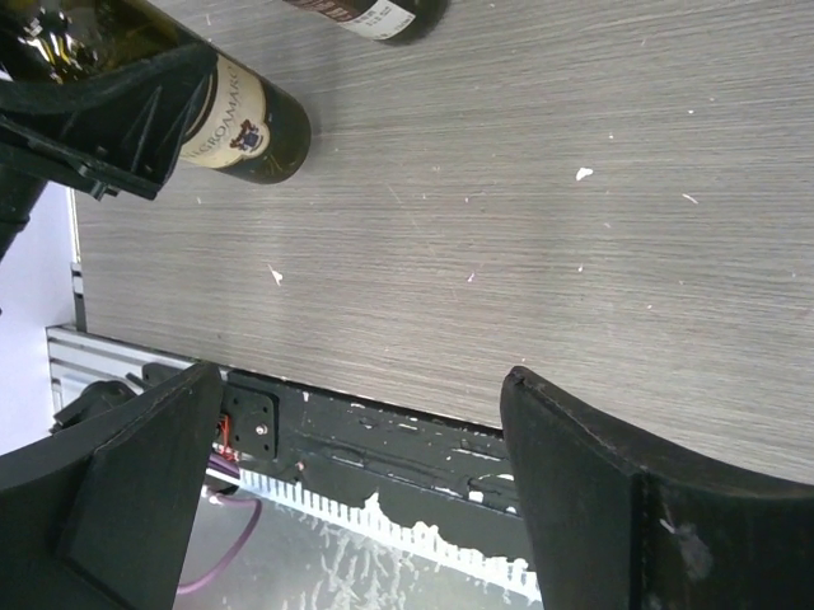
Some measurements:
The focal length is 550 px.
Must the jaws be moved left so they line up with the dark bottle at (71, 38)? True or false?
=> true
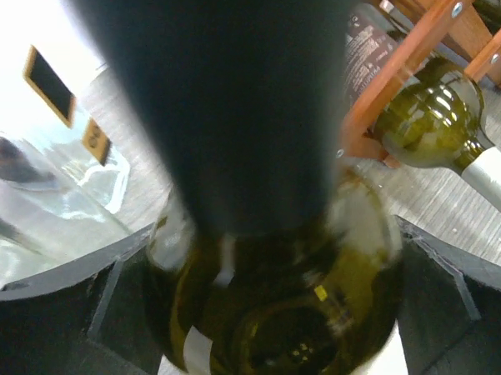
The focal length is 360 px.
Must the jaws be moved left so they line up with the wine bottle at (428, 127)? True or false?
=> false
